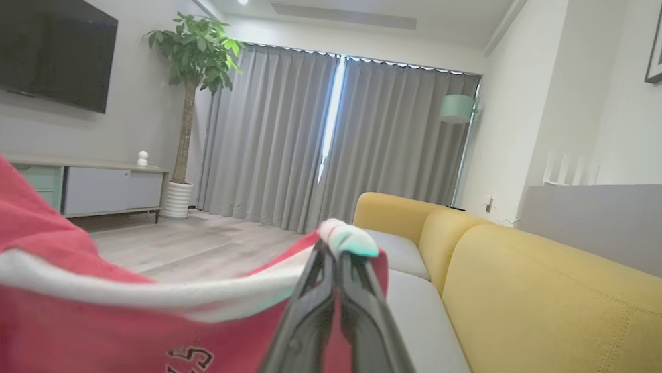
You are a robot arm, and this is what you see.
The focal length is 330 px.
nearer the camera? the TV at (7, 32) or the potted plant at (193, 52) The TV, I think.
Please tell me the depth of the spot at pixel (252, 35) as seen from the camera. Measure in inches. The camera is 155.0 inches from the spot at pixel (252, 35).
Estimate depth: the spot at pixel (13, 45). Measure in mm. Around 1915 millimetres.
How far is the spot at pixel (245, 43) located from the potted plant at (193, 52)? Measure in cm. I'd say 95.1 centimetres.
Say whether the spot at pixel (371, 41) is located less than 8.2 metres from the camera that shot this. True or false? true
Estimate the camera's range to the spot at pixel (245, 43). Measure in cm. I'd say 394.2 centimetres.
